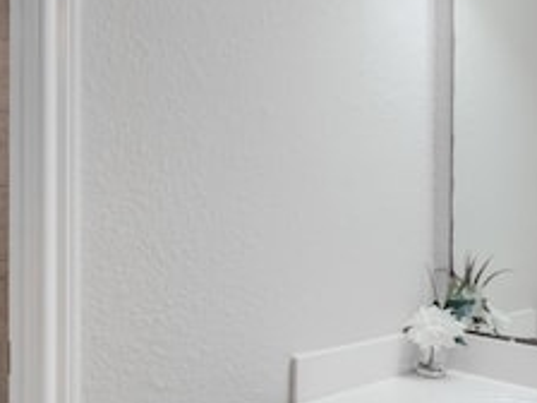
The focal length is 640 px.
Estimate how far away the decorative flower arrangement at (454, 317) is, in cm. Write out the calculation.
Opposite edges: (407, 344), (505, 271)
Actual size ~ 32.5 cm
Apparent size = sqrt((505 - 407)**2 + (344 - 271)**2) = 122 px
Depth = focal length * actual size / apparent size = 640 * 32.5 / 122 = 170.5 cm
